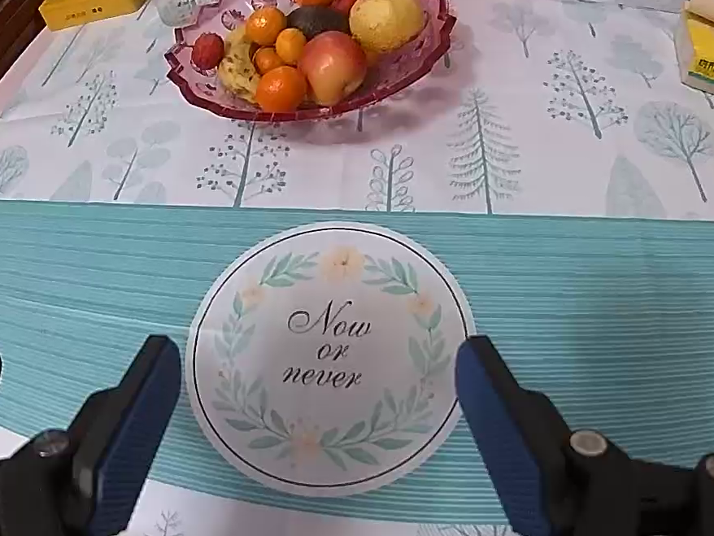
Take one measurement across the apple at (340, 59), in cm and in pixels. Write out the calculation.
Real size ~ 5.7 cm
Endpoints: (307, 82), (360, 46)
Size in pixels = sqrt((360 - 307)**2 + (82 - 46)**2) = 64 px
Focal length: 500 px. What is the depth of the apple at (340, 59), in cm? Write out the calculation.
Distance from the camera = focal length * real size / size in pixels = 500 * 5.7 / 64 = 44.5 cm
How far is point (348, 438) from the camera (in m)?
0.29
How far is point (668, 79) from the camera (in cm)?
42.9
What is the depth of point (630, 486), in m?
0.07
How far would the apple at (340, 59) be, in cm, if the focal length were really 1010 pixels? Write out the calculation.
Distance from the camera = focal length * real size / size in pixels = 1010 * 5.7 / 64 = 90.0 cm
